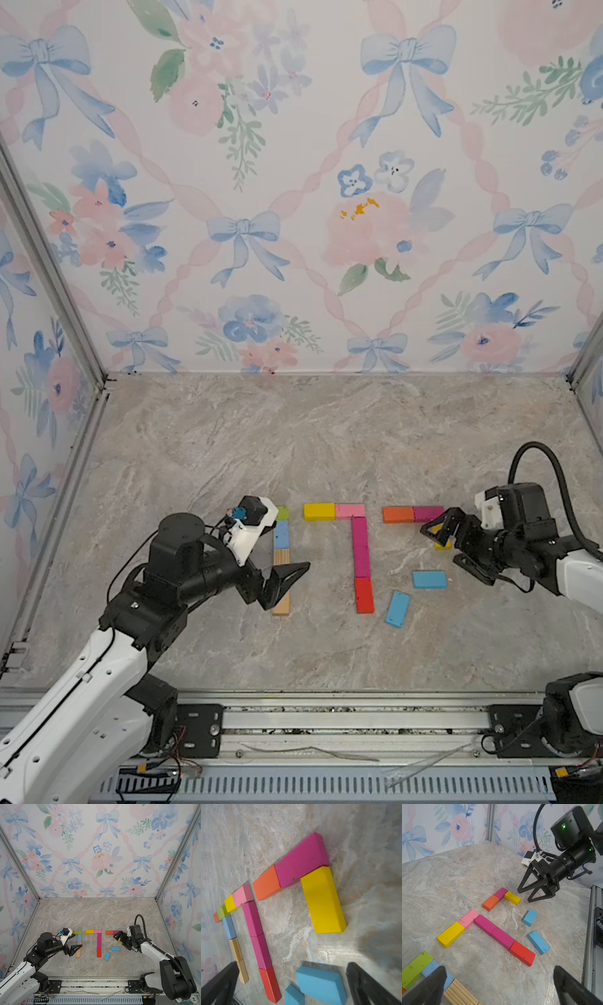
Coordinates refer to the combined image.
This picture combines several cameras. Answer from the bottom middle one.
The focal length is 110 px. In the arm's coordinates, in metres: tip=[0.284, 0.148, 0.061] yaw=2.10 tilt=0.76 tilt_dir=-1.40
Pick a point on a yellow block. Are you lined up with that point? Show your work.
Yellow block: at (323, 901)
Where the gripper would land if lowered vertically: (324, 943)
Error right in the image: about 0.004 m
Error up in the image: about 0.050 m
Image right, in the arm's axes = (cos(yaw), sin(yaw)) = (cos(2.10), sin(2.10)) = (-0.505, 0.863)
Image up, in the arm's axes = (-sin(yaw), cos(yaw)) = (-0.863, -0.505)
Move = error right * image right + error up * image up = 0.004 * (-0.505, 0.863) + 0.050 * (-0.863, -0.505) = (-0.045, -0.022) m
Goal = tip + move = (0.284, 0.148) + (-0.045, -0.022) = (0.239, 0.126) m
Distance to move = sqrt((-0.045)^2 + (-0.022)^2) = 0.050 m
Lined up (within 0.02 m)? 0.050 >= 0.02, so no
